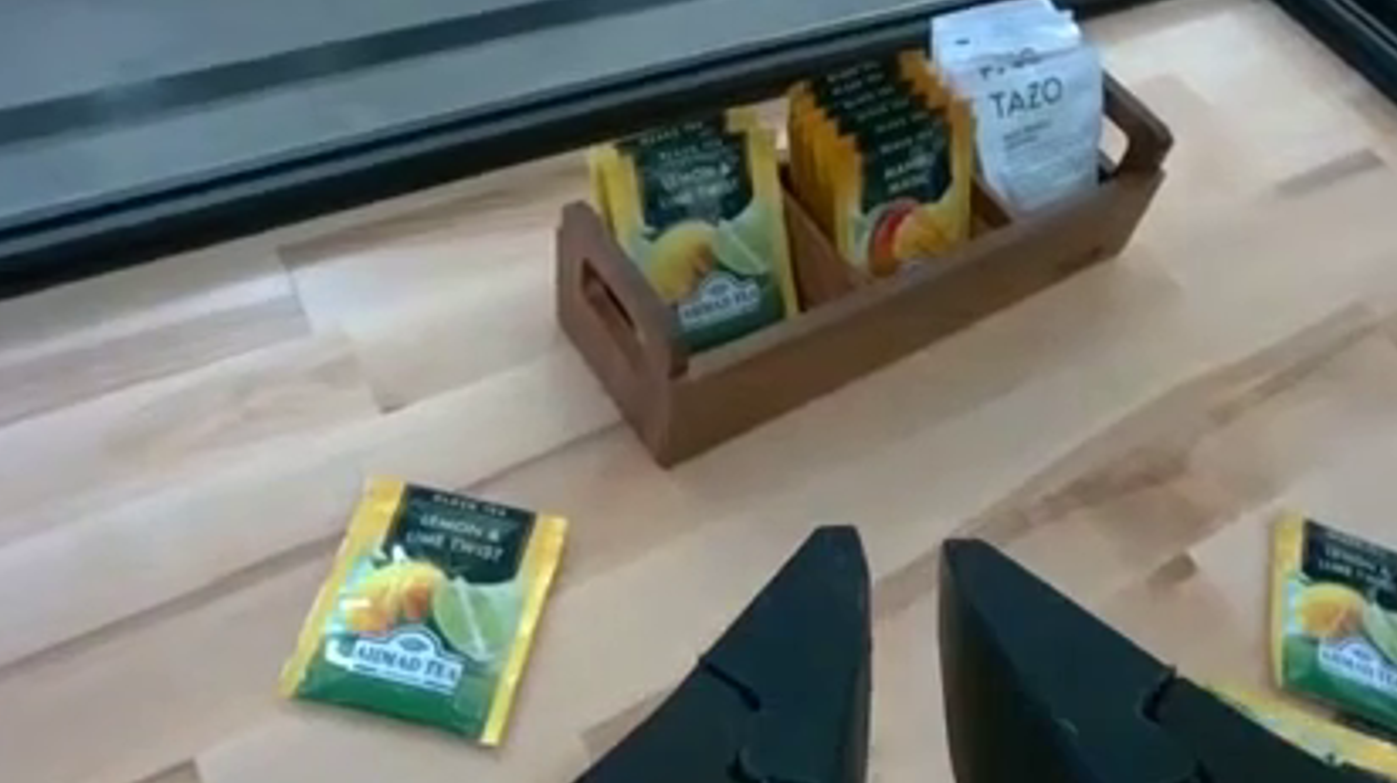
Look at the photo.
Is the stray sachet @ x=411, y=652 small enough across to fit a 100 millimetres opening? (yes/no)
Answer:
yes
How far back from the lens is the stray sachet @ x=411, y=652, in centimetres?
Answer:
32.7 centimetres or so.
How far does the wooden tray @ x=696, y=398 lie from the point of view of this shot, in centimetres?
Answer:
Around 36.5 centimetres.
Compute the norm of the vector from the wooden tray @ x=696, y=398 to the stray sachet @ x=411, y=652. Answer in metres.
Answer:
Close to 0.117 metres.
